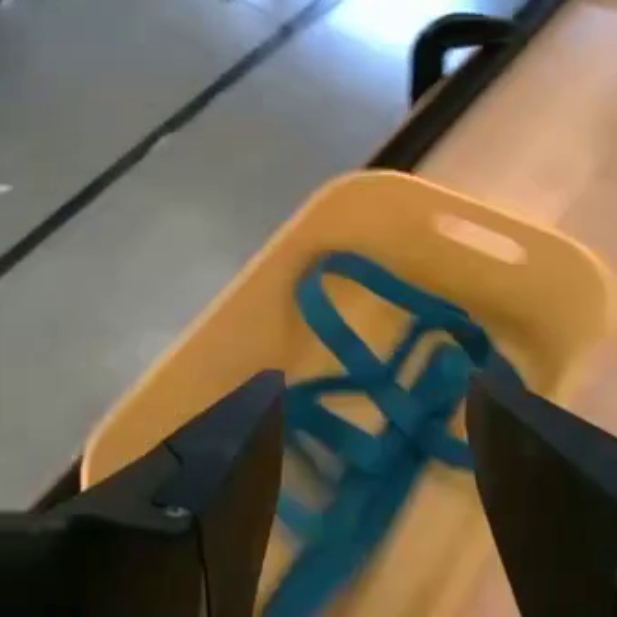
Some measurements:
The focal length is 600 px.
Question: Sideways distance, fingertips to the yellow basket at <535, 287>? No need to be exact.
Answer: Estimate: 0.09 m right.

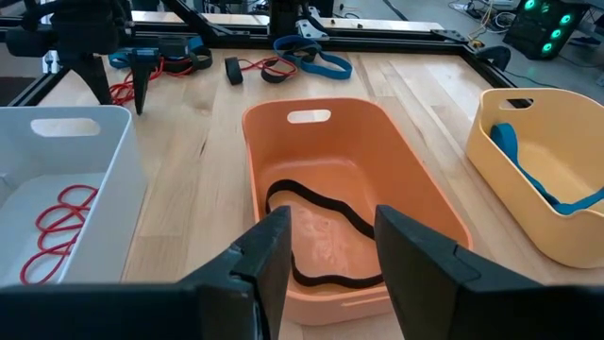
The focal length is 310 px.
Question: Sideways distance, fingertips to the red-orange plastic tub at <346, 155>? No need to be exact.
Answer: Estimate: 0.04 m right.

